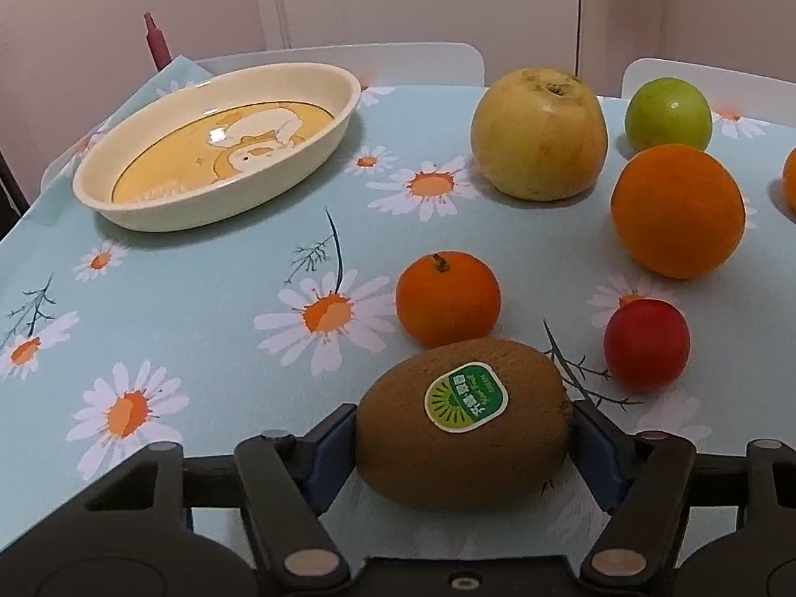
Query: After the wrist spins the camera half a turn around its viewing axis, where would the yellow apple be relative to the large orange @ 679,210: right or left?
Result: Right
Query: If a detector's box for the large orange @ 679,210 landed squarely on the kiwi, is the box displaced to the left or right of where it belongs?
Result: Left
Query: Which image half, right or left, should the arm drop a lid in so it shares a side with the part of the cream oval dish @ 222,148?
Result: Left
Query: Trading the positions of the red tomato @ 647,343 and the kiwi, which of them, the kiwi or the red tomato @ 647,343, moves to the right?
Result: The kiwi
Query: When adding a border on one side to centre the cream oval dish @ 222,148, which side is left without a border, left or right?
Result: Right
